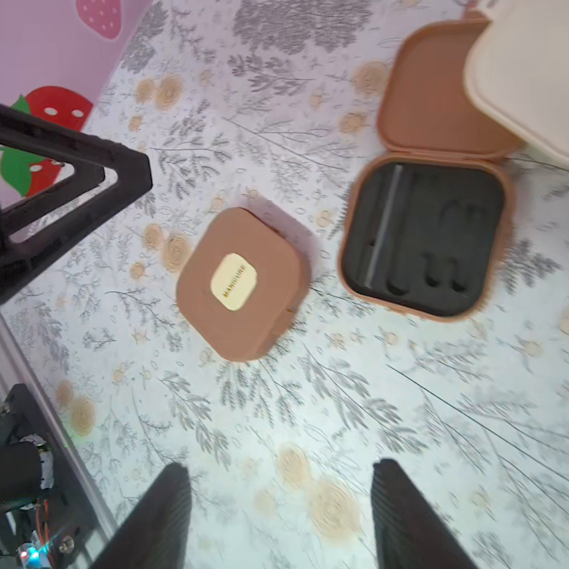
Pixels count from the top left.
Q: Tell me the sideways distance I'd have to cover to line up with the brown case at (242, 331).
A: Left: 3.2 cm.
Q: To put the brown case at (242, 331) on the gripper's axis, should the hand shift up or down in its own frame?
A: Down.
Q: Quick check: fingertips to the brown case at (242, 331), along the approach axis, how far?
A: About 19.3 cm.
